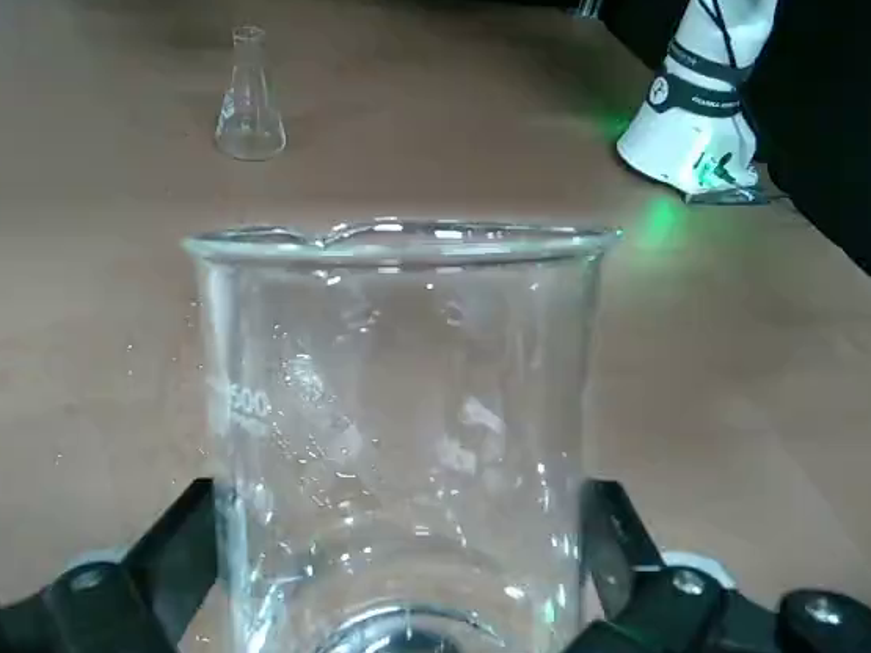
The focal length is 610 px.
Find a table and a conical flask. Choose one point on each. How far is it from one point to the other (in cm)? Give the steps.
Table: pixel (82, 267), depth: about 57.8 cm
Conical flask: pixel (250, 112), depth: about 73.9 cm
Offset in the image plane: about 22.4 cm
Depth offset = 73.9 - 57.8 = 16.1 cm
Total distance = sqrt(offset in the image plane^2 + depth offset^2) = sqrt(22.4^2 + 16.1^2) = 27.6 cm
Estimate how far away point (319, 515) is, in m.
0.167
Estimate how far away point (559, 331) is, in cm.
21.9
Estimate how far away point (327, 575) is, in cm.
16.5
